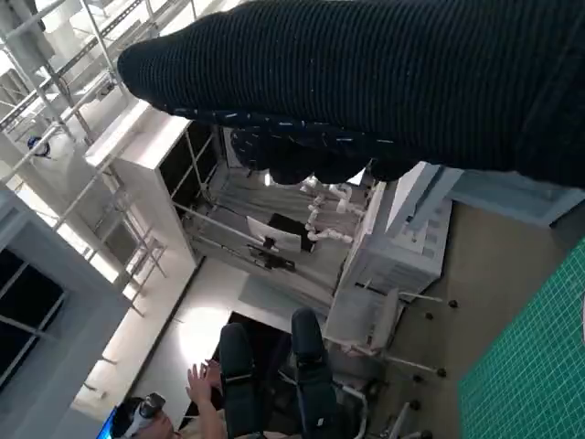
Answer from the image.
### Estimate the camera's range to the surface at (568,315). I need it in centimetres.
41 centimetres

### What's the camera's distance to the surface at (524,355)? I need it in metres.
0.46 metres

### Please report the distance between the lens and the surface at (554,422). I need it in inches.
15 inches

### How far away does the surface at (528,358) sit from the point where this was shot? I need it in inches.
18 inches

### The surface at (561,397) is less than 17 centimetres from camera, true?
no

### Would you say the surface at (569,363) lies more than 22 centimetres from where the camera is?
yes

